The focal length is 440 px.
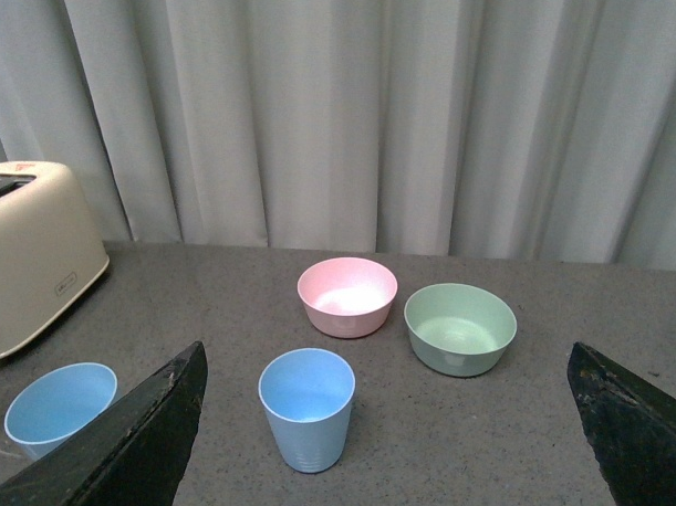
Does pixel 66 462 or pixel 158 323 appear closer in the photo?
pixel 66 462

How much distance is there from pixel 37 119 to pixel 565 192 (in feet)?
2.51

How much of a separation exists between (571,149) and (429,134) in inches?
8.52

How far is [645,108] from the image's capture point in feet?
1.80

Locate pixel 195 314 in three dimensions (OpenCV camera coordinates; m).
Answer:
(-0.181, 0.078, 0.560)

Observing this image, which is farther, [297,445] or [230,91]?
[230,91]

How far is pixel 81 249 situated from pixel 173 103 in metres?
0.23

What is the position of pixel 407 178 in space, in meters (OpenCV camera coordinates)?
(0.100, -0.107, 0.635)

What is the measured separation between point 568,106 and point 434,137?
7.47 inches

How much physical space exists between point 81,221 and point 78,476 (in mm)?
593

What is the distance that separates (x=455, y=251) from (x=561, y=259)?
0.17 metres

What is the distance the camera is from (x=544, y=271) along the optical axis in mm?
637

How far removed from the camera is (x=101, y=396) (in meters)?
0.37

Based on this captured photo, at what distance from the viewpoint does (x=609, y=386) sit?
8.4 cm

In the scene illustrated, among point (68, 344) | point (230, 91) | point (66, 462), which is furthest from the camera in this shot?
point (230, 91)

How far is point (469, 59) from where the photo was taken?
554mm

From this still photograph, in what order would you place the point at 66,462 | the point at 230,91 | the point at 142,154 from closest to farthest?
the point at 66,462, the point at 230,91, the point at 142,154

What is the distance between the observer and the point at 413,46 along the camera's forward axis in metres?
0.55

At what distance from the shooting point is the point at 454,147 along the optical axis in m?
0.59

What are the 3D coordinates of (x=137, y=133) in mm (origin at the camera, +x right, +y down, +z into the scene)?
(-275, -165, 605)

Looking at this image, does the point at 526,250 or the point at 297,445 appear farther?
the point at 526,250

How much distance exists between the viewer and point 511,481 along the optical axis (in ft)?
1.18

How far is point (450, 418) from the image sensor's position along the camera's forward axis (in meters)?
0.42
